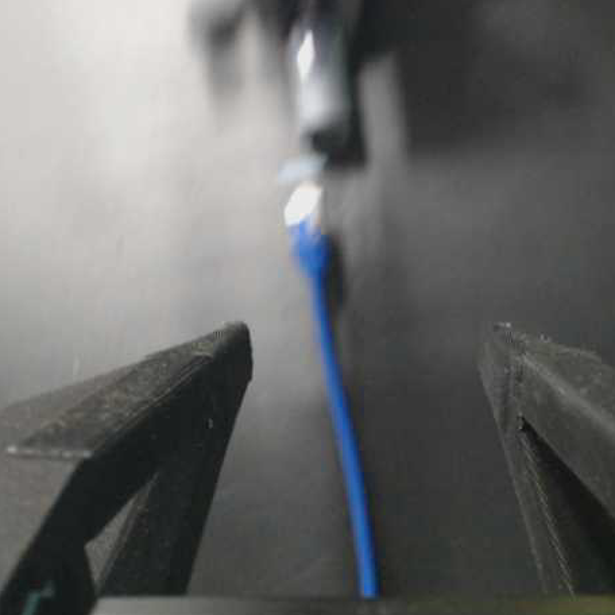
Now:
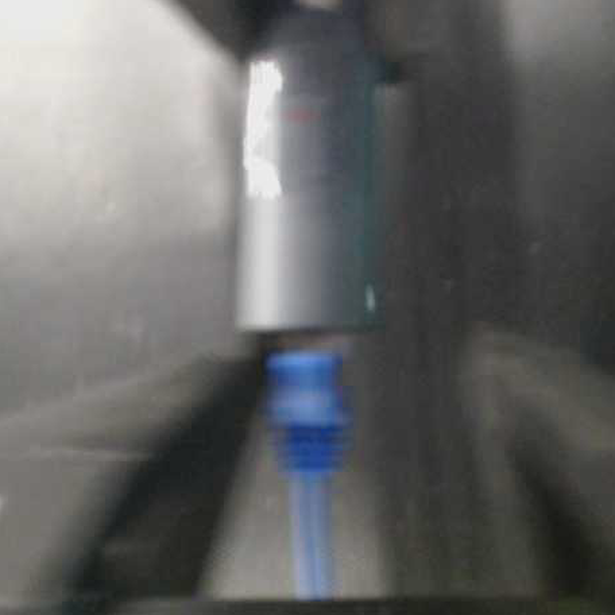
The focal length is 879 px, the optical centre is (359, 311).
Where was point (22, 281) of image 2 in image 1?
[118, 158]
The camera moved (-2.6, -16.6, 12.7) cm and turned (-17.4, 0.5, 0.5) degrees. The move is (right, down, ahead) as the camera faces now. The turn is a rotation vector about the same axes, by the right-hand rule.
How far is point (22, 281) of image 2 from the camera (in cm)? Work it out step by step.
Match in image 1: (118, 158)
Lens distortion: small
Without the rotation = (118, 158) rotated by (17.4, -0.5, -0.5) degrees = (80, -141)
Disparity in y = -141 − 281 = -422 px
Pixels from centre = -141 − 311 = -452 px
Depth = (focal length × move down − pixels from centre × move ahead) / disparity = (879 × (-16.6) − (-452) × 12.7) / (-422) = (-14591.4 − (-5740.4)) / (-422) = -8851 / (-422) = 21.0 cm
